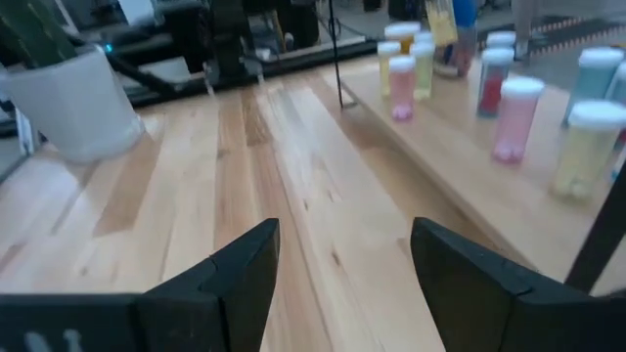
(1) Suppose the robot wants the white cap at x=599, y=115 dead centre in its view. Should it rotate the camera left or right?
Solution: right
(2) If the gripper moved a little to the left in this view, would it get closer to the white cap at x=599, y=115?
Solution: no
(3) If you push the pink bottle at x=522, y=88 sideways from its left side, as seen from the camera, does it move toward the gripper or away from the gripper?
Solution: away from the gripper
